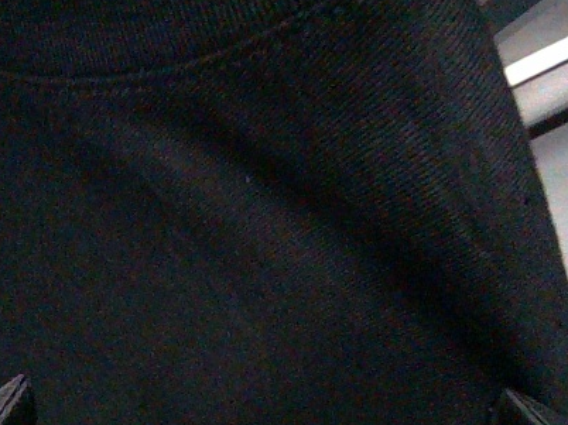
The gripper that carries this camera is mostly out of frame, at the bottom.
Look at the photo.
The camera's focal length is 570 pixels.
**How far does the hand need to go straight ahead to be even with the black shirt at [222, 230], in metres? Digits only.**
0.018

